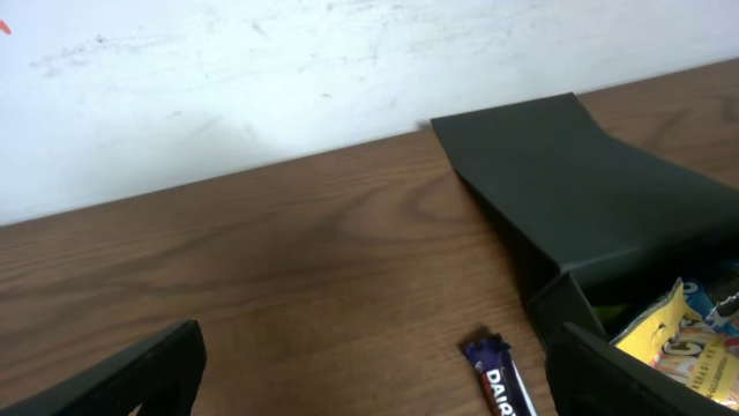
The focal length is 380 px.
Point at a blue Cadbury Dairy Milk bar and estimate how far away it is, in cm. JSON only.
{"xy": [486, 351], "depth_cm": 29.7}
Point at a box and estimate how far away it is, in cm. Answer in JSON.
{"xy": [612, 220], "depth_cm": 31.3}
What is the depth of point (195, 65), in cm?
34.3
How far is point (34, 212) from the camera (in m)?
0.401
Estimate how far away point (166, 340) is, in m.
0.080
